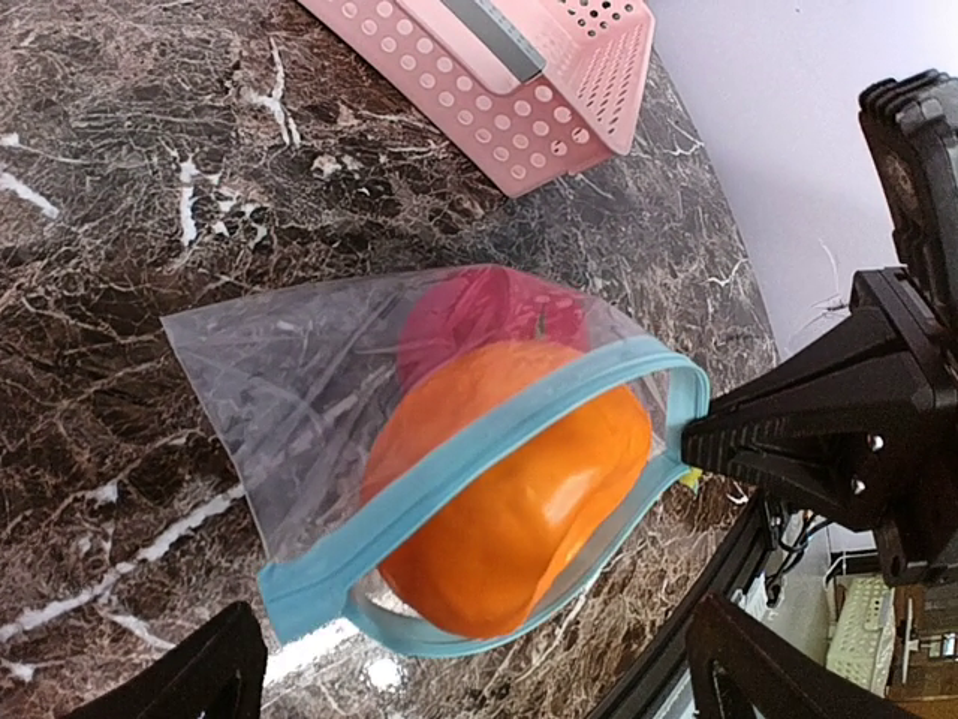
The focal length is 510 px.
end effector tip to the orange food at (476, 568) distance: 2.3 cm
